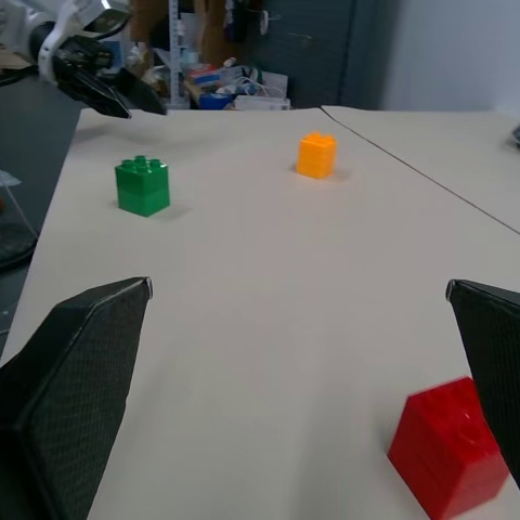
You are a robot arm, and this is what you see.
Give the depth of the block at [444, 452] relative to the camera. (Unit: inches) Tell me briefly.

The range from the camera to the block at [444, 452] is 5.6 in.

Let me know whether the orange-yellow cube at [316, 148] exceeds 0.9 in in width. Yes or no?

yes

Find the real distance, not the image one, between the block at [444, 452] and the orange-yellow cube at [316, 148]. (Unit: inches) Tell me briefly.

From the block at [444, 452] to the orange-yellow cube at [316, 148] it is 13.7 in.

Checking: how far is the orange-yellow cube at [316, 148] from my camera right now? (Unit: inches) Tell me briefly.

From where the picture was taken, the orange-yellow cube at [316, 148] is about 17.4 in away.

